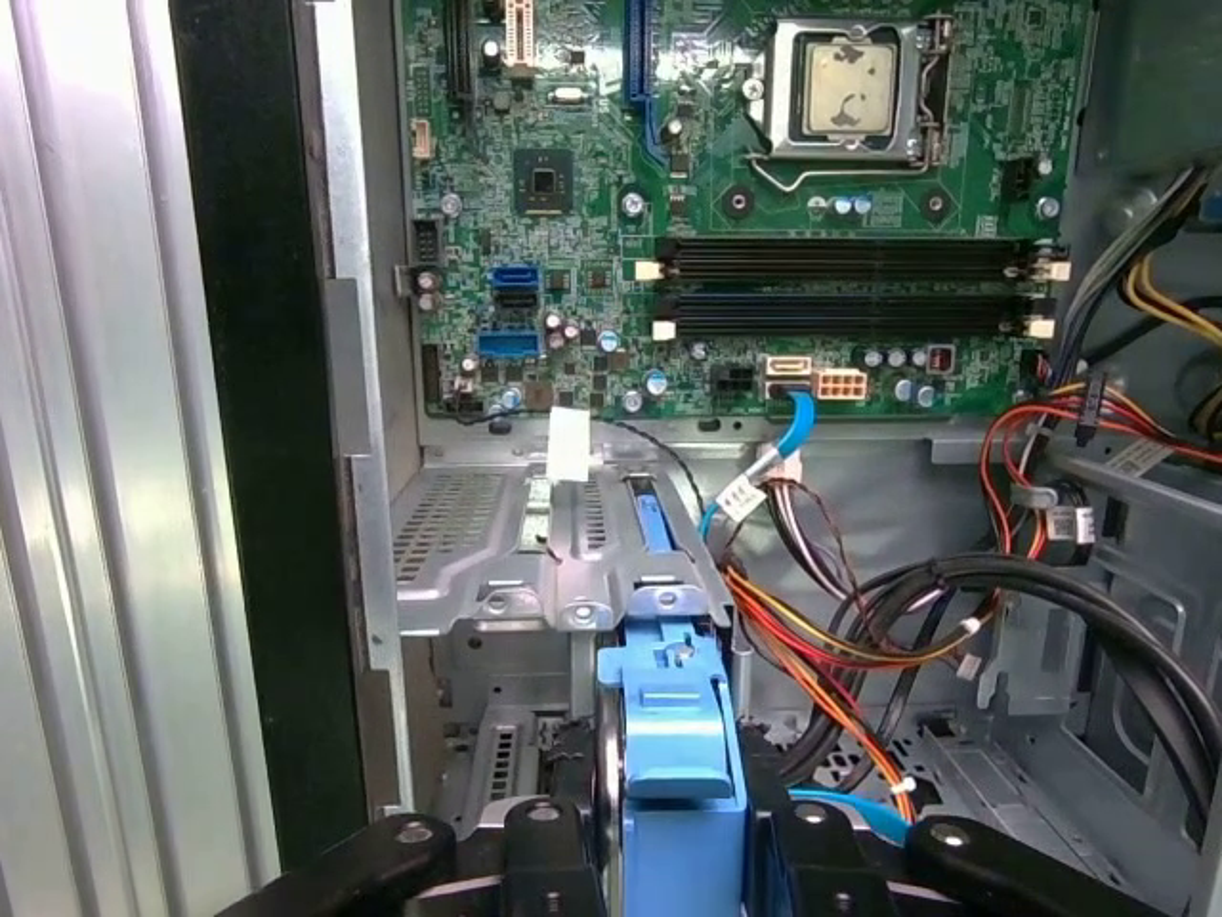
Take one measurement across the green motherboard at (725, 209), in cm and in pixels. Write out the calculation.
Real span ~ 24.0 cm
Edge pixels: (413, 209), (1058, 209)
Span in pixels = 1058 - 413 = 645 px
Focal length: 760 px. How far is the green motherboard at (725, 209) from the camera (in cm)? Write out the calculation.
Depth = focal length * real span / span in pixels = 760 * 24.0 / 645 = 28.3 cm
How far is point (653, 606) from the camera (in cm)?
16.1
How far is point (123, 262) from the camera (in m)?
0.288
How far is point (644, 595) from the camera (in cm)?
16.3
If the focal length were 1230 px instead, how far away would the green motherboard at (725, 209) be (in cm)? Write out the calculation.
Depth = focal length * real span / span in pixels = 1230 * 24.0 / 645 = 45.8 cm
